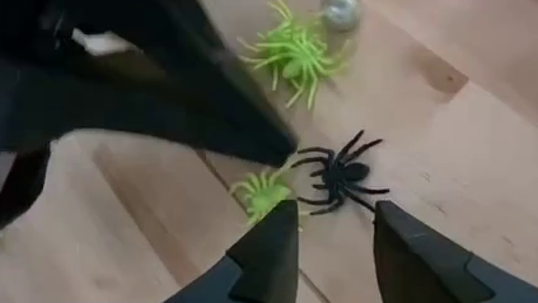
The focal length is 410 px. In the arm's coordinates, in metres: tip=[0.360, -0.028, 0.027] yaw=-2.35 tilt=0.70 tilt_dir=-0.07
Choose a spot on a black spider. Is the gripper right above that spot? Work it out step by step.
Black spider: at (338, 172)
Spot straight below the gripper: (381, 221)
Error right in the image ≈ -0.015 m
Error up in the image ≈ 0.016 m
Image right, in the arm's axes = (cos(yaw), sin(yaw)) = (cos(-2.35), sin(-2.35)) = (-0.703, -0.711)
Image up, in the arm's axes = (-sin(yaw), cos(yaw)) = (0.711, -0.703)
Move = error right * image right + error up * image up = -0.015 * (-0.703, -0.711) + 0.016 * (0.711, -0.703) = (0.022, -0.001) m
New position = tip + move = (0.360, -0.028) + (0.022, -0.001) = (0.382, -0.029) m
Length of the move = sqrt(0.022^2 + (-0.001)^2) = 0.022 m
Lined up (within 0.02 m)? 0.022 >= 0.02, so no
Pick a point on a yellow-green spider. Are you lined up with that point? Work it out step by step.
Yellow-green spider: at (266, 192)
Spot straight below the gripper: (381, 221)
Error right in the image ≈ -0.042 m
Error up in the image ≈ 0.010 m
Image right, in the arm's axes = (cos(yaw), sin(yaw)) = (cos(-2.35), sin(-2.35)) = (-0.703, -0.711)
Image up, in the arm's axes = (-sin(yaw), cos(yaw)) = (0.711, -0.703)
Move = error right * image right + error up * image up = -0.042 * (-0.703, -0.711) + 0.010 * (0.711, -0.703) = (0.037, 0.023) m
New position = tip + move = (0.360, -0.028) + (0.037, 0.023) = (0.397, -0.005) m
Length of the move = sqrt(0.037^2 + 0.023^2) = 0.044 m
Lined up (within 0.02 m)? 0.044 >= 0.02, so no
